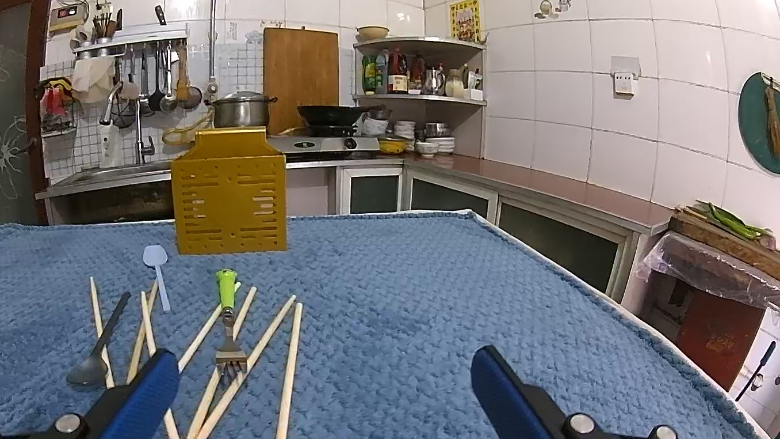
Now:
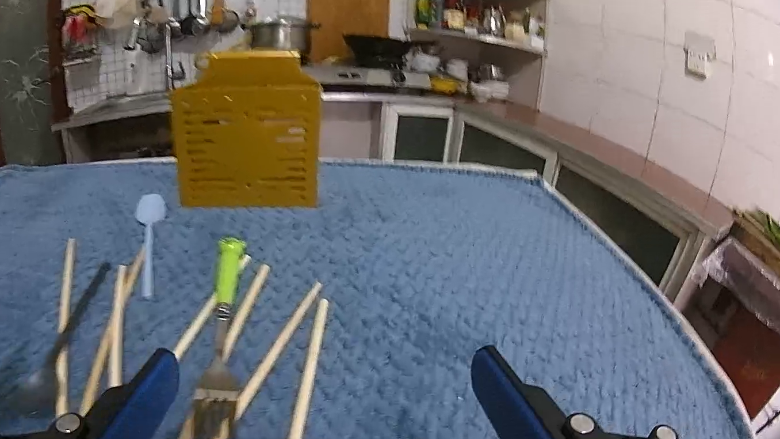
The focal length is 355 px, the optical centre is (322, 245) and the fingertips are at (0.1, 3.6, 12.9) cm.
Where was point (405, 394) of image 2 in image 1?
[363, 353]
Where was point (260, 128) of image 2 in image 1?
[240, 190]
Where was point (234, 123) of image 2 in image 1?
[220, 186]
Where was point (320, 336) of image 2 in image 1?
[299, 324]
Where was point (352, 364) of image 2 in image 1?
[323, 339]
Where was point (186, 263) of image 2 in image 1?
[192, 290]
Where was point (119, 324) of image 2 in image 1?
[149, 327]
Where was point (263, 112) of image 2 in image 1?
[242, 177]
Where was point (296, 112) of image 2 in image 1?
[267, 176]
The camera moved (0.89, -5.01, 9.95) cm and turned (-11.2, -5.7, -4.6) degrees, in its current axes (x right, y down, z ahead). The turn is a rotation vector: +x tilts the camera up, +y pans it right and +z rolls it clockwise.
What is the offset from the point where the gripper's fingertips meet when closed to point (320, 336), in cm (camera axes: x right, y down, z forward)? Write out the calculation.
Match in image 1: (299, 324)
Lens distortion: small
Corrected for the turn = (299, 324) rotated by (11.2, 5.7, 4.6) degrees = (331, 253)
Parallax in y = 253 − 336 = -83 px
Pixels from centre = 253 − 245 = 8 px
Depth = (focal length × move down − pixels from centre × move ahead) ÷ parallax = (355 × (-5.01) − 8 × 9.95) ÷ (-83) = (-1778.55 − 79.6) ÷ (-83) = -1858.15 ÷ (-83) = 22.4 cm
Right of the camera ≈ -0.2 cm
Down from the camera ≈ 5.9 cm
Offset = (right, down, depth) − fingertips = (-0.2, 5.9, 22.4) − (0.1, 3.6, 12.9) = (-0.3, 2.3, 9.5) cm
Between the fingers? no
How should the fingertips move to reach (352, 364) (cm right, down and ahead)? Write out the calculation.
Match in image 1: (323, 339)
Lens distortion: small
Corrected for the turn = (323, 339) rotated by (11.2, 5.7, 4.6) degrees = (353, 269)
Parallax in y = 269 − 364 = -95 px
Pixels from centre = 269 − 245 = 24 px
Depth = (focal length × move down − pixels from centre × move ahead) ÷ parallax = (355 × (-5.01) − 24 × 9.95) ÷ (-95) = (-1778.55 − 238.8) ÷ (-95) = -2017.35 ÷ (-95) = 21.2 cm
Right of the camera ≈ 1.9 cm
Down from the camera ≈ 7.5 cm
Offset = (right, down, depth) − fingertips = (1.9, 7.5, 21.2) − (0.1, 3.6, 12.9) = (1.8, 3.9, 8.3) cm
Between the fingers? no
